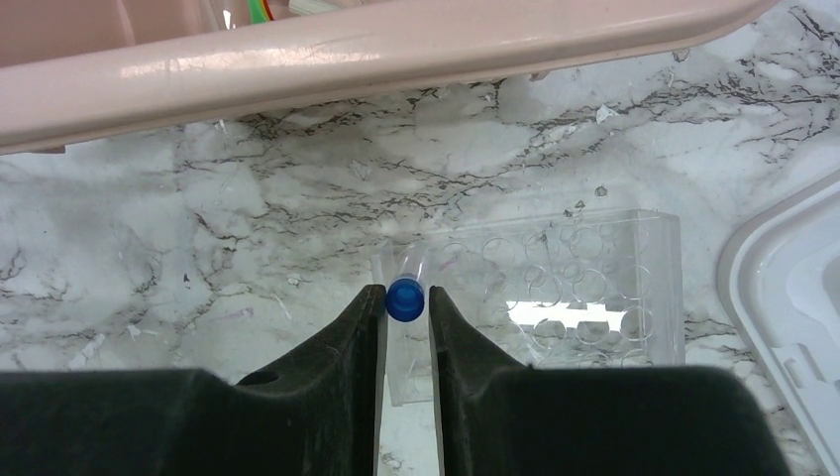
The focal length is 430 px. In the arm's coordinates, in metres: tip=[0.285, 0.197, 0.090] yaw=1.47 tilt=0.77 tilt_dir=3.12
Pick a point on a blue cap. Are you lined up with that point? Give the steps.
Blue cap: pixel (405, 298)
Where the gripper would land, going straight down: (407, 295)
Error right in the picture ≈ 0.001 m
Error up in the picture ≈ 0.001 m
Picture right, in the arm's axes = (cos(yaw), sin(yaw)) = (cos(1.47), sin(1.47)) = (0.101, 0.995)
Picture up, in the arm's axes = (-sin(yaw), cos(yaw)) = (-0.995, 0.101)
Move = error right · picture right + error up · picture up = 0.001 · (0.101, 0.995) + 0.001 · (-0.995, 0.101) = (-0.001, 0.001) m
New position = tip + move = (0.285, 0.197) + (-0.001, 0.001) = (0.284, 0.198) m
Distance to move = √((-0.001)² + 0.001²) = 0.001 m
Lined up (within 0.02 m)? 0.001 < 0.02, so yes
